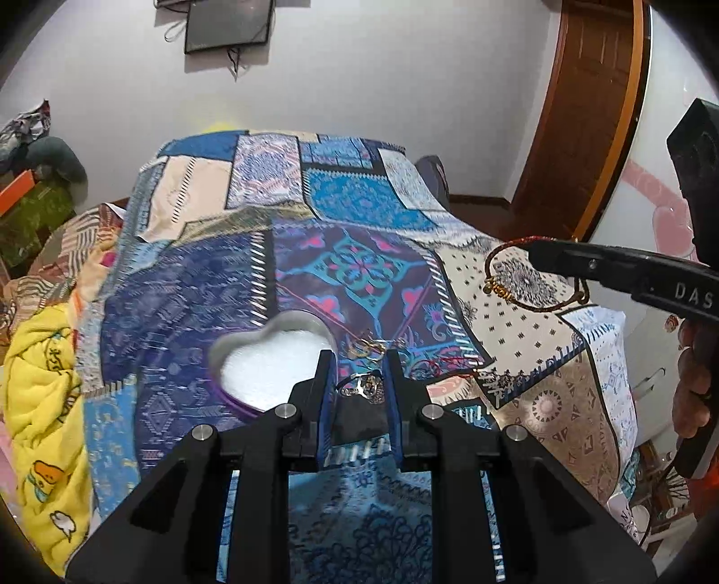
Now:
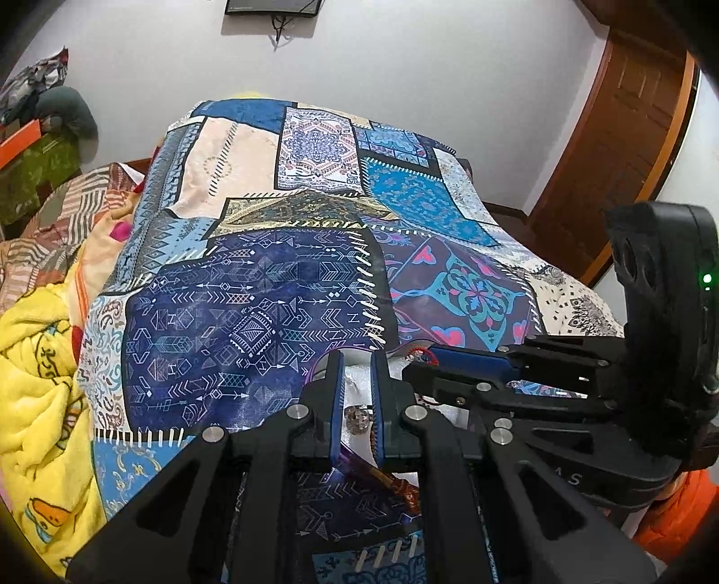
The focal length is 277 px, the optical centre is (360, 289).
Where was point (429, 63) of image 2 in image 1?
[383, 67]
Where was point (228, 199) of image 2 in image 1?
[186, 223]
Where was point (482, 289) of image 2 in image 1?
[370, 262]
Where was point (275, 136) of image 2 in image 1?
[228, 164]
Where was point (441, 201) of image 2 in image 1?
[383, 196]
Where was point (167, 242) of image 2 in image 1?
[134, 260]
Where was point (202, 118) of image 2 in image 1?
[166, 158]
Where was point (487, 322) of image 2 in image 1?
[367, 289]
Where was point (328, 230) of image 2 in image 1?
[238, 234]
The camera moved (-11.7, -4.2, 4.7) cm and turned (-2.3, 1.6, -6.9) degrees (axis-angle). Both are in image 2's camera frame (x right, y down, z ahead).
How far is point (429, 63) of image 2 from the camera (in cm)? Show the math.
Same point in image 1: (383, 67)
Lens distortion: too large to triangulate
Depth by eye ≈ 101.7 cm
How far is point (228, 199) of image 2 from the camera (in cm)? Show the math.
Same point in image 1: (186, 223)
Lens distortion: too large to triangulate
Depth by eye ≈ 37.0 cm
